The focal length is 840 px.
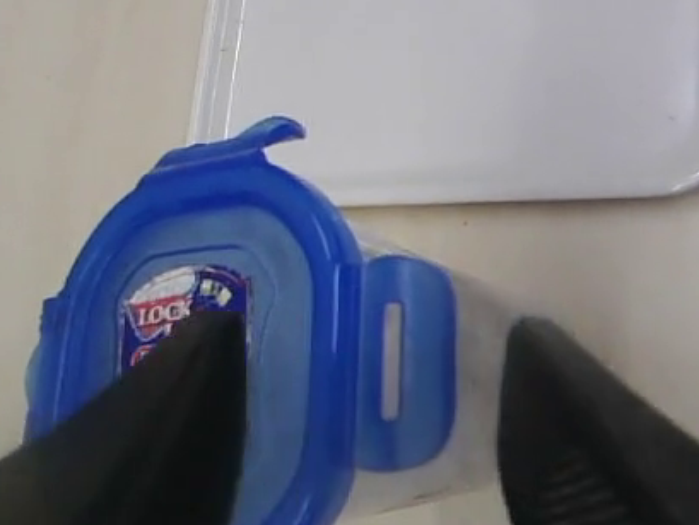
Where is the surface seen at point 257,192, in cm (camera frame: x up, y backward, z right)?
(1.4, -16.3, -1.8)

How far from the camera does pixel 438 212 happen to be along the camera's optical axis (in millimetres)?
344

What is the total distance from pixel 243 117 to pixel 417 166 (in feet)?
0.354

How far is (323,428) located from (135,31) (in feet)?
1.270

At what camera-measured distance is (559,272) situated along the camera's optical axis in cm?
31.0

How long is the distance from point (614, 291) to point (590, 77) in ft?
0.269

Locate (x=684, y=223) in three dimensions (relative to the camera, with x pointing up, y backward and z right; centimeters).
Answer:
(1.4, -28.7, 11.5)

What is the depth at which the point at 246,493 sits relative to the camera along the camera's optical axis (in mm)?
154

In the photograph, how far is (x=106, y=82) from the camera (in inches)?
19.08

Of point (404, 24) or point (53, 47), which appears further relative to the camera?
point (53, 47)

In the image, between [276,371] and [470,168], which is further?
[470,168]

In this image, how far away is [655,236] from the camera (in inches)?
11.51

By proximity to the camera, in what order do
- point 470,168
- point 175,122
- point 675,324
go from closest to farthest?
1. point 675,324
2. point 470,168
3. point 175,122

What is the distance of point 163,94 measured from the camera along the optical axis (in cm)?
45.5

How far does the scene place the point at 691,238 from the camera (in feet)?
0.936

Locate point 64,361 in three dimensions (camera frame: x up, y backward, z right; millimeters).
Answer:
(-21, -190, -62)

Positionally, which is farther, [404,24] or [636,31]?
[404,24]

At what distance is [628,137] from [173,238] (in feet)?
0.625

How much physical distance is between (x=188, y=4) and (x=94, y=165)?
0.343 feet

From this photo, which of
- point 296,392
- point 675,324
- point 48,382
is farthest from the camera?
point 675,324

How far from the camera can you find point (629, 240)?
29.7cm

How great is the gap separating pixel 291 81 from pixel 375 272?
0.883ft

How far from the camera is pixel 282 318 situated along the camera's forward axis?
155mm
